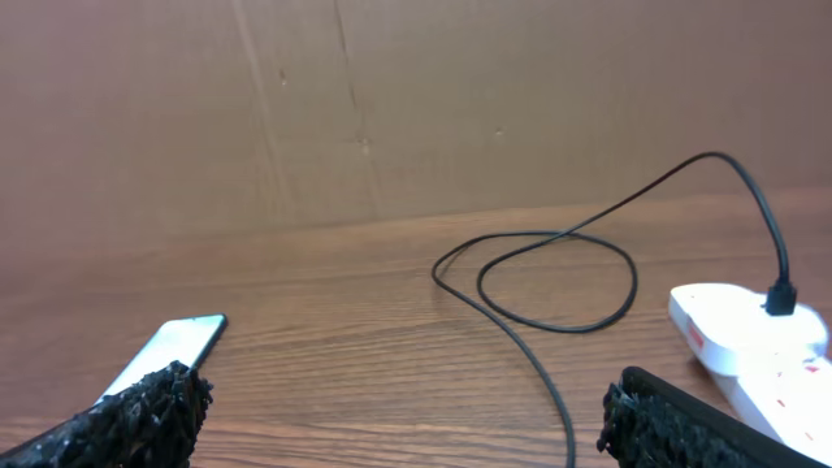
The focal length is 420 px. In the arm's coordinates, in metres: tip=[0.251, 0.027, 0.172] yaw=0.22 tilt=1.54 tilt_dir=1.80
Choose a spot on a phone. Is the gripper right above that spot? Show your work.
Phone: at (183, 339)
Where the gripper would land: below the picture
Offset right in the picture ≈ -0.267 m
Offset up in the picture ≈ 0.265 m
Picture right, in the arm's axes = (cos(yaw), sin(yaw)) = (cos(0.22), sin(0.22)) = (0.976, 0.218)
Picture up, in the arm's axes = (-sin(yaw), cos(yaw)) = (-0.218, 0.976)
Move = offset right × picture right + offset up × picture up = -0.267 × (0.976, 0.218) + 0.265 × (-0.218, 0.976) = (-0.318, 0.200) m
Target = tip + move = (0.251, 0.027) + (-0.318, 0.200) = (-0.067, 0.227) m
Distance to move = √((-0.318)² + 0.200²) = 0.376 m
Lined up (within 0.02 m)? 0.376 ≥ 0.02, so no
